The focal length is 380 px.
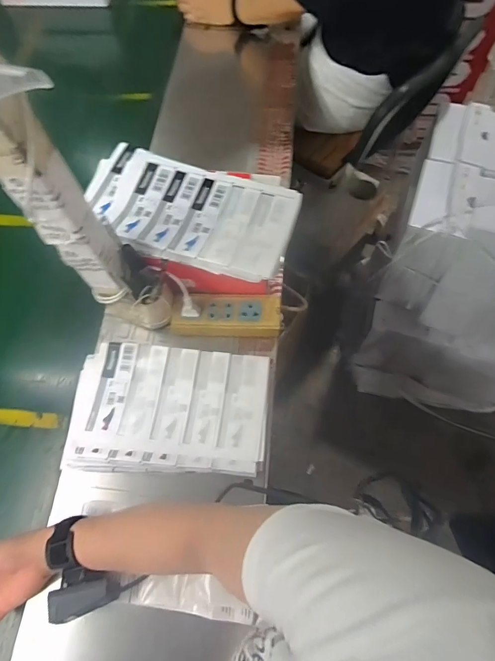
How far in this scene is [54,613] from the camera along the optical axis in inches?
15.82

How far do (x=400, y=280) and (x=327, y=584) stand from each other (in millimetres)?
846

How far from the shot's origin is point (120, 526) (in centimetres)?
40.0

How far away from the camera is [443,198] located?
2.538ft

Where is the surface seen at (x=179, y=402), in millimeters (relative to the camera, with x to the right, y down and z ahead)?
(-91, 96, 508)

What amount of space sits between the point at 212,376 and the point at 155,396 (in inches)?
3.18

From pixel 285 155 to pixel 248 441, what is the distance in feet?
1.700

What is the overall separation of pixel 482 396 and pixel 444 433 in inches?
6.28

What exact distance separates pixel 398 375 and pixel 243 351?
2.613 feet

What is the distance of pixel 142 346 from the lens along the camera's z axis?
0.533 metres

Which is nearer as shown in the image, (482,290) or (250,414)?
(250,414)

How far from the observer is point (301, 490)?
115.2 centimetres

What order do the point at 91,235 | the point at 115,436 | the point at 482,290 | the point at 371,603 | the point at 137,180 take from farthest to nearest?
the point at 482,290 → the point at 137,180 → the point at 115,436 → the point at 91,235 → the point at 371,603

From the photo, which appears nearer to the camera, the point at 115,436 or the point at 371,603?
the point at 371,603

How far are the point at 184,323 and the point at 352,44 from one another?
640mm

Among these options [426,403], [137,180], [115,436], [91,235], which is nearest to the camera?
[91,235]

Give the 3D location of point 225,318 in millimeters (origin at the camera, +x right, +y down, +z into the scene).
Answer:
(-31, -17, 540)

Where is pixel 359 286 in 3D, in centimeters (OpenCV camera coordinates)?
(41.6, -16.4, 142.2)

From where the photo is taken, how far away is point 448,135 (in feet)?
2.832

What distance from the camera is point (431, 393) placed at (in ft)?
3.858

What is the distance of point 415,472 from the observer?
117.7 cm

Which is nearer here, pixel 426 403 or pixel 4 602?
pixel 4 602

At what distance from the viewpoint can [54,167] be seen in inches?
13.61
